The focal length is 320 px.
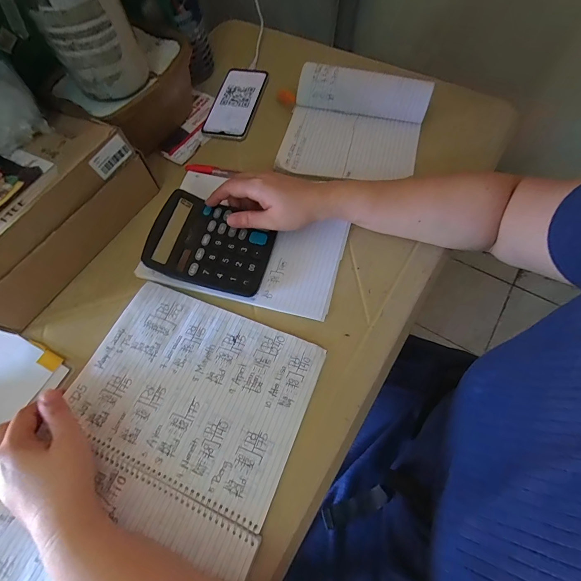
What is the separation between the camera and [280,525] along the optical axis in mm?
297

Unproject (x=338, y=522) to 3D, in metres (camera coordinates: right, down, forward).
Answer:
(0.064, 0.312, 0.432)

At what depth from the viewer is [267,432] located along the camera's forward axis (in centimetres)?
33.1

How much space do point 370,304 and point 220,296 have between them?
183mm

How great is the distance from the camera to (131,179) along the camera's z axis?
0.431 metres

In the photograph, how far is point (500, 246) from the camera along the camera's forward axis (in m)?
0.374

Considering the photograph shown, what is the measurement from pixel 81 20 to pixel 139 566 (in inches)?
20.66

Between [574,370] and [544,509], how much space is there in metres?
0.094

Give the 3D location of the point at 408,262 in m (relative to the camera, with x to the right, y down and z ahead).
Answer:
(0.148, -0.035, 0.404)

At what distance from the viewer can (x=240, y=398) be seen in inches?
13.69

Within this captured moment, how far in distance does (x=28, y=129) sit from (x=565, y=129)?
4.100 feet

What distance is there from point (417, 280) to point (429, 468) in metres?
0.219

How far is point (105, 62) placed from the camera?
1.253 ft

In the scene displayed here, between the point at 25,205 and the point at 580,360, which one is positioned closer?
the point at 580,360

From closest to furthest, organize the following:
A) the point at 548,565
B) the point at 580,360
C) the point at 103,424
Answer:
the point at 548,565 → the point at 580,360 → the point at 103,424

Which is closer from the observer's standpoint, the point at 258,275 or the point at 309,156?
the point at 258,275

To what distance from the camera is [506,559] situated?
207 millimetres

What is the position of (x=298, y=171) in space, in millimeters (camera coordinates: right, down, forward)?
(12, -174, 471)

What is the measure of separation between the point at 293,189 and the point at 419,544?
0.418 meters

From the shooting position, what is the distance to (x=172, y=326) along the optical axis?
0.387 metres

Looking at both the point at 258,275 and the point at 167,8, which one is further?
the point at 167,8

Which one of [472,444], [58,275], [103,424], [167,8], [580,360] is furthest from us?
[167,8]

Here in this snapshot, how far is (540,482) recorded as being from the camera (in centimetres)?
20.5
